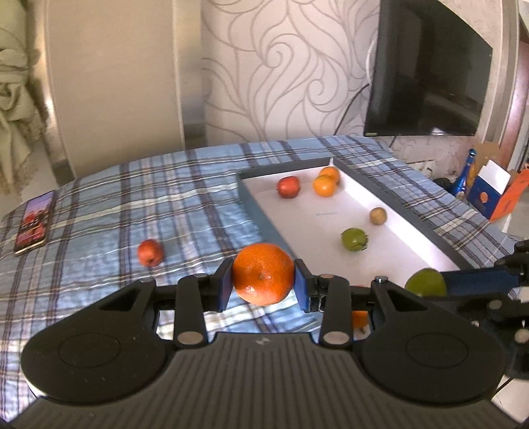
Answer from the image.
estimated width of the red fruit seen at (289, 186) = 3.4 cm
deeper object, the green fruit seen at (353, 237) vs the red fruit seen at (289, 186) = The red fruit
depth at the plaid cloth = 36.0 cm
